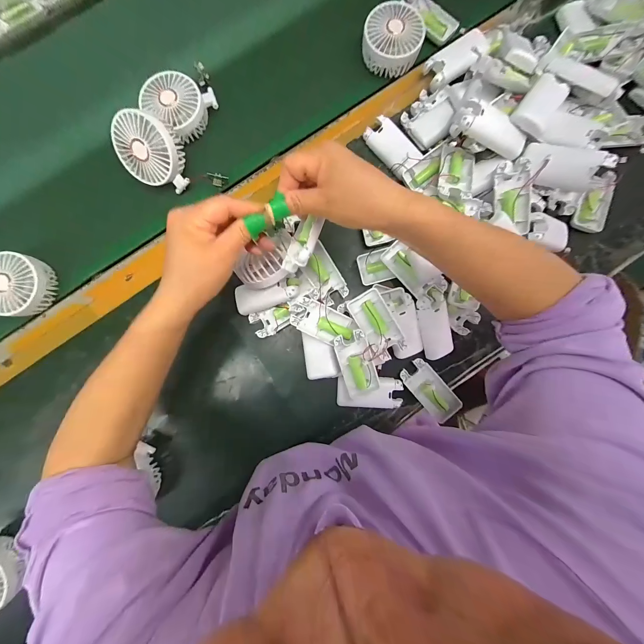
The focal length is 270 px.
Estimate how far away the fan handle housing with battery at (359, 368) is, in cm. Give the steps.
Edges: (352, 330), (371, 391)
Actual size ≈ 8.6 cm
Size in pixels = sqrt((371 - 352)^2 + (391 - 330)^2) = 64 px
Depth = focal length * actual size / size in pixels = 270 * 8.6 / 64 = 36.3 cm
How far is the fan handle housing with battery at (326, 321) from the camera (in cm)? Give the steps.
Edges: (290, 307), (352, 337)
Actual size ≈ 9.4 cm
Size in pixels = sqrt((352 - 290)^2 + (337 - 307)^2) = 69 px
Depth = focal length * actual size / size in pixels = 270 * 9.4 / 69 = 36.8 cm
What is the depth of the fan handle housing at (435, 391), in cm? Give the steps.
Edges: (412, 360), (457, 412)
Actual size ≈ 10.1 cm
Size in pixels = sqrt((457 - 412)^2 + (412 - 360)^2) = 69 px
Depth = focal length * actual size / size in pixels = 270 * 10.1 / 69 = 39.5 cm
